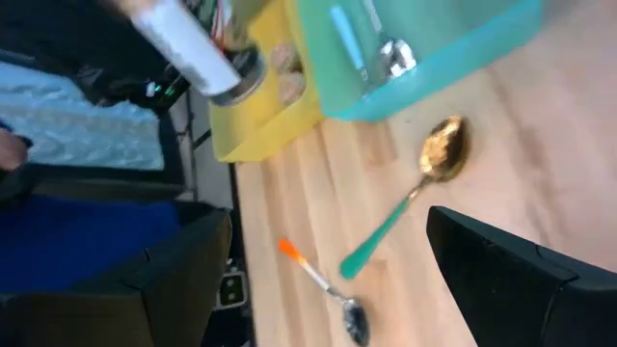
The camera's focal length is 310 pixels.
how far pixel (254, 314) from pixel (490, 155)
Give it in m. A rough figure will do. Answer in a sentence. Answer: The distance from pixel (254, 314) to pixel (490, 155) is 0.36 metres.
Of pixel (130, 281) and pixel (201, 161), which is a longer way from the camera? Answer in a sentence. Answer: Between pixel (130, 281) and pixel (201, 161), the more distant from the lens is pixel (201, 161).
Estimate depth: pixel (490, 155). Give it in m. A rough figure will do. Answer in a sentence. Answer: The distance from the camera to pixel (490, 155) is 0.26 metres.
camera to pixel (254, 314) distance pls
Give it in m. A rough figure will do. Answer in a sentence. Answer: From where the picture was taken, pixel (254, 314) is about 0.44 metres away.
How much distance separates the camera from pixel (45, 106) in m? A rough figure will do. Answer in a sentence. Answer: From the lens, pixel (45, 106) is about 2.01 metres away.
